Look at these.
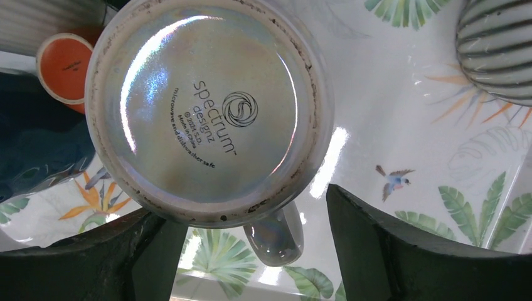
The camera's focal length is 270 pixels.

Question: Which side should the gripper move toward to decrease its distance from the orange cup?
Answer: left

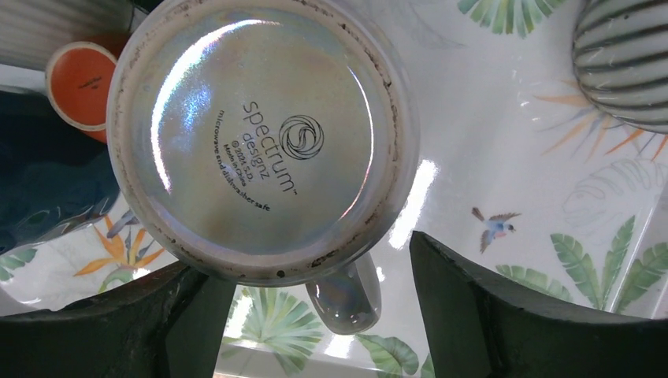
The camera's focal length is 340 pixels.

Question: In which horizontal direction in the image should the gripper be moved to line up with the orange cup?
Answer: left

